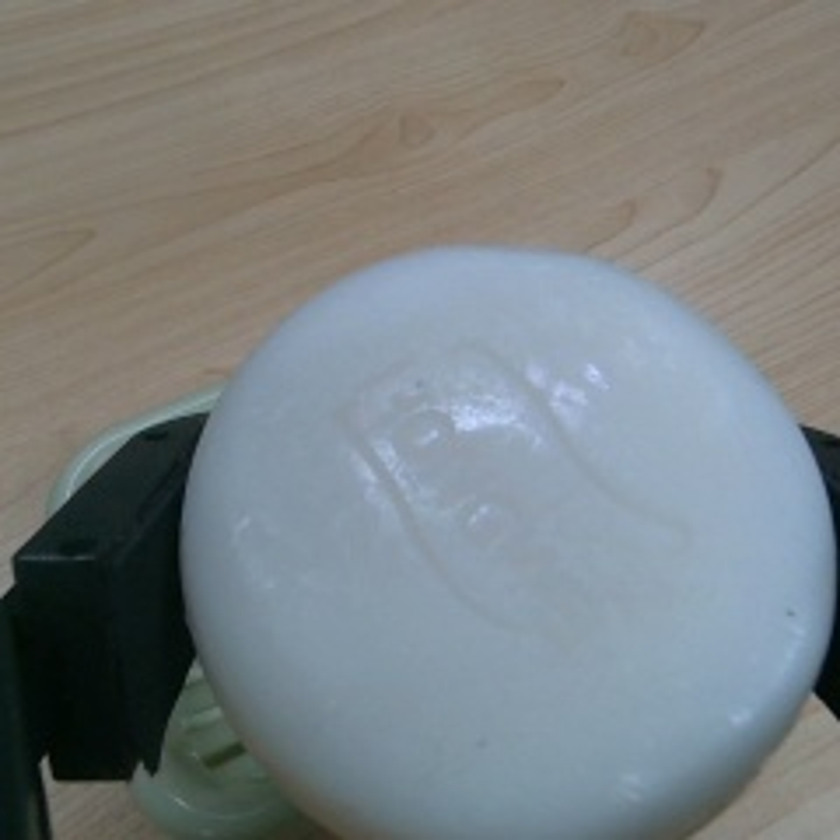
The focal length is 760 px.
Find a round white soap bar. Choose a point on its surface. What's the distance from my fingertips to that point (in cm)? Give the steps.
Where the fingertips would meet: at (471, 471), depth ~ 11.4 cm
Round white soap bar: at (512, 537), depth ~ 6.7 cm
Forward = object depth - fingertip depth = 6.7 - 11.4 = -4.7 cm
Right of the fingertips ~ 0.0 cm
Down from the fingertips ~ 0.3 cm
Distance = sqrt(forward**2 + right**2 + down**2) = sqrt((-4.7)**2 + 0.0**2 + 0.3**2) = 4.7 cm
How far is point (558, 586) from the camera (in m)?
0.07
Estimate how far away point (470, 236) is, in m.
0.23
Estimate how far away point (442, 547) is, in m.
0.07
